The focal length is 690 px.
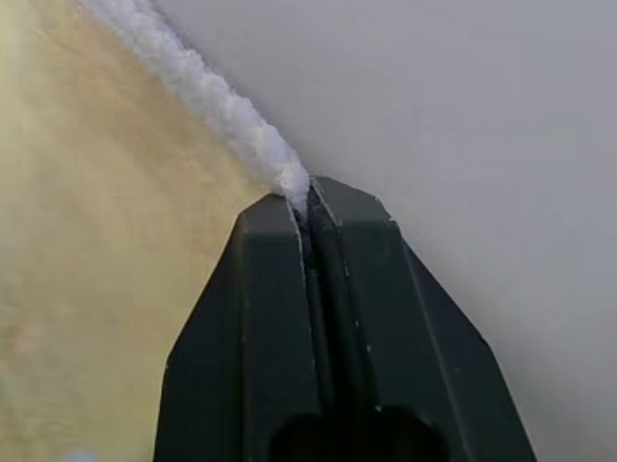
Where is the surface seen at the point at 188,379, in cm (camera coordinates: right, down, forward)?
(-1.1, 1.4, 6.4)

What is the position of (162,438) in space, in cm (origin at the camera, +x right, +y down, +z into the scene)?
(-1.3, 1.8, 6.0)

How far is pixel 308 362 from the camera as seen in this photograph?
64 mm

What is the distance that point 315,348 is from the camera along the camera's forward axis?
6.8 cm

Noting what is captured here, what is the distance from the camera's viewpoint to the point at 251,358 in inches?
2.51

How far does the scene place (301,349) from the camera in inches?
2.55

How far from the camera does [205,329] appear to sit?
6.9cm

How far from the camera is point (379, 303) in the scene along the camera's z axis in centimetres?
6.8

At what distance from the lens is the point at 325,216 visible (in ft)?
0.267

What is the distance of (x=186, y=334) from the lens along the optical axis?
68mm

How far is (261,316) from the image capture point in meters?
0.067
